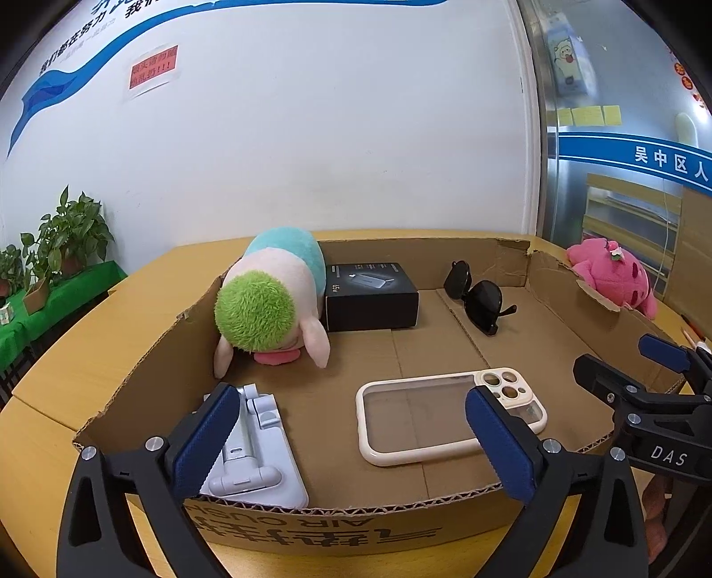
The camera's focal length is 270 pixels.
Depth estimate for the cardboard box at (147, 365), please. I need it in m. Format: JSON
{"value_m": 0.136}
distance from camera to point (524, 347) (m)? Format: JSON
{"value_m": 0.266}
distance from point (455, 383) to the cardboard box at (147, 365) (m)? Format: JSON
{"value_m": 0.238}
I'd like the distance from the camera to point (420, 511). I need it in m. Format: JSON
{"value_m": 0.071}
